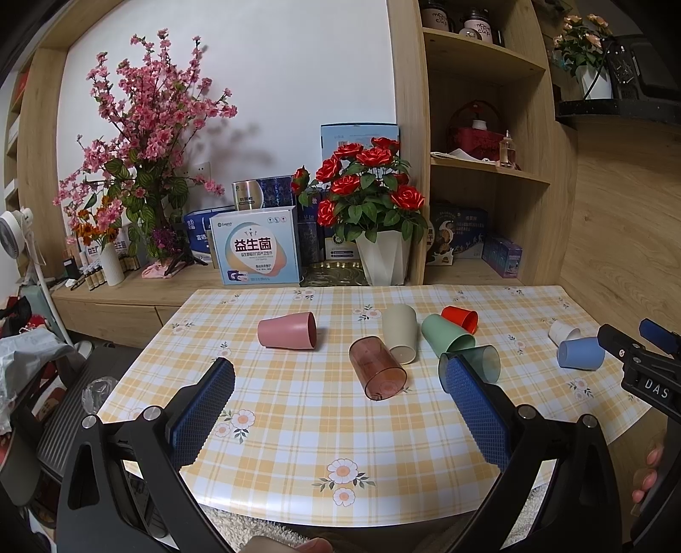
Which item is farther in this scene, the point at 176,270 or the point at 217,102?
the point at 176,270

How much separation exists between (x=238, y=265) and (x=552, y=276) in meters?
1.067

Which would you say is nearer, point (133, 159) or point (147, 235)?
point (133, 159)

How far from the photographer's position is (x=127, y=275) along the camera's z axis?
3.227ft

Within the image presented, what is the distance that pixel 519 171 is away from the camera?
1.803ft

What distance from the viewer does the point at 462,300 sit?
0.645 meters

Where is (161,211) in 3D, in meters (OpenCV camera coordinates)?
(-0.760, -0.307, 0.905)

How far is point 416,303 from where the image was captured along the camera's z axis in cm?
64.8

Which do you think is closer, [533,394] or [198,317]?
[533,394]

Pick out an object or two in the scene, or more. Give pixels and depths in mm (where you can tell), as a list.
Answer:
- pink cup (287,331): 473 mm
- blue cup (580,353)
- checked tablecloth (298,409): 374 mm
- clear teal cup (479,364)
- clear brown cup (377,368)
- red cup (461,318): 481 mm

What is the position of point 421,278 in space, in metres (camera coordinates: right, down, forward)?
(0.231, -0.012, 0.709)

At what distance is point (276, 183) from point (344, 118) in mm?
368

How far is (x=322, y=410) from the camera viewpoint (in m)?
0.371

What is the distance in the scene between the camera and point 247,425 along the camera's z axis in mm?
340

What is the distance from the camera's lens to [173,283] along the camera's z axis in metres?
0.884

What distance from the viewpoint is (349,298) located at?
68.0 cm

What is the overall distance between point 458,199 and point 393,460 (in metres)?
0.952

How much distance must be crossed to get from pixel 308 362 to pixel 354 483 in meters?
0.250
